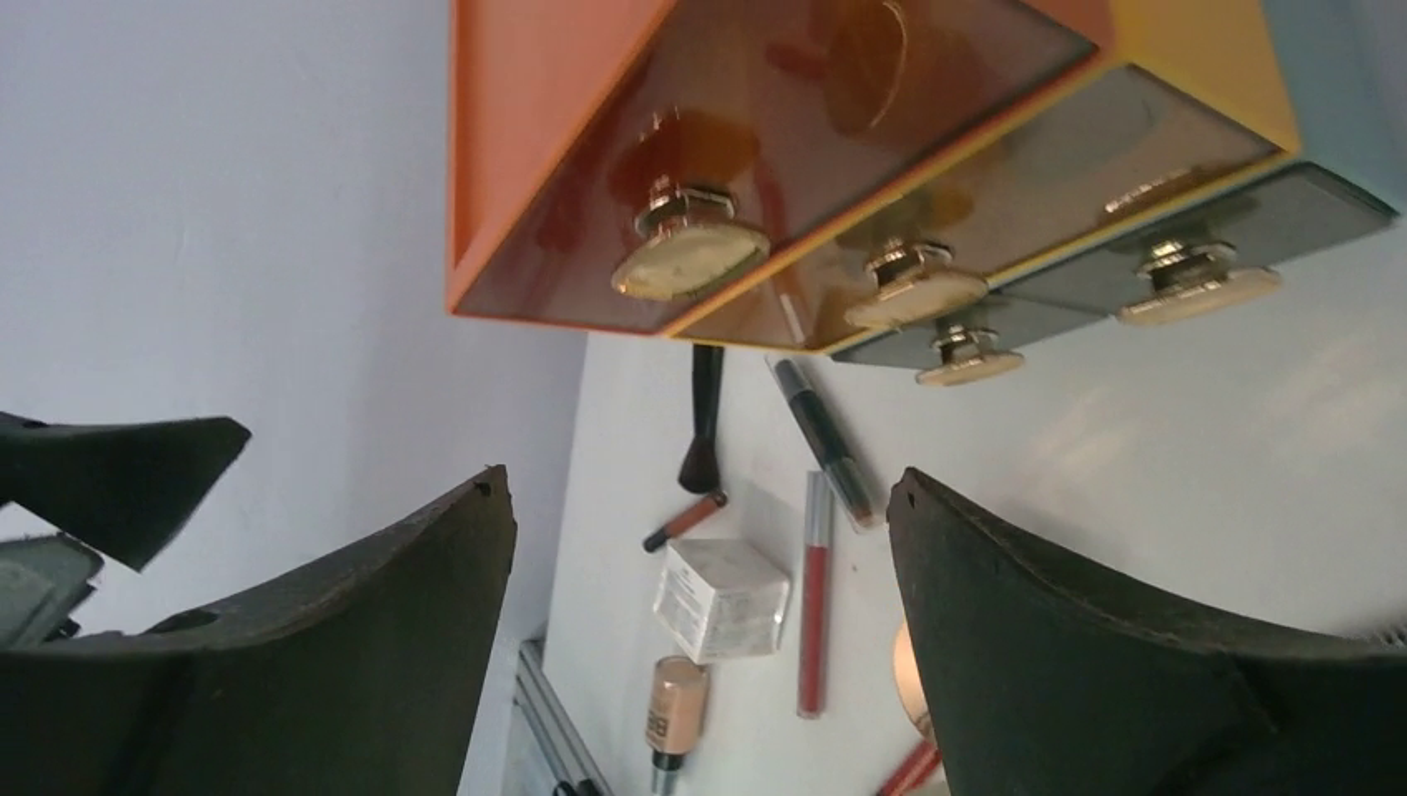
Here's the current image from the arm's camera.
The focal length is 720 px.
- From the camera's point of view, is the white box at (720, 601) or the beige foundation bottle at (681, 679) farther away?
- the beige foundation bottle
- Grasp planning: width of the white box at (720, 601)?
- around 7.8 centimetres
- depth from camera for the black brush at (701, 480)
- around 48.0 centimetres
